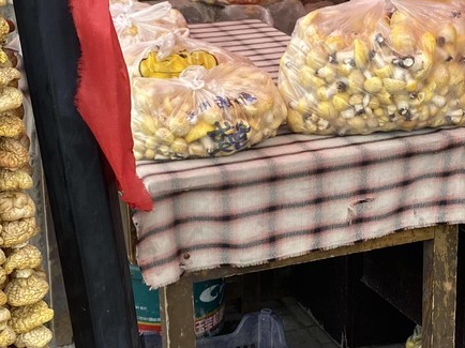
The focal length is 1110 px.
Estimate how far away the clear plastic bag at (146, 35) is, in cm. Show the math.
Opposite edges: (116, 32), (187, 32)
Actual size: about 19.4 cm
Size in the image = 187 - 116 = 71 px
Depth = focal length * actual size / size in the image = 1110 * 19.4 / 71 = 303.3 cm
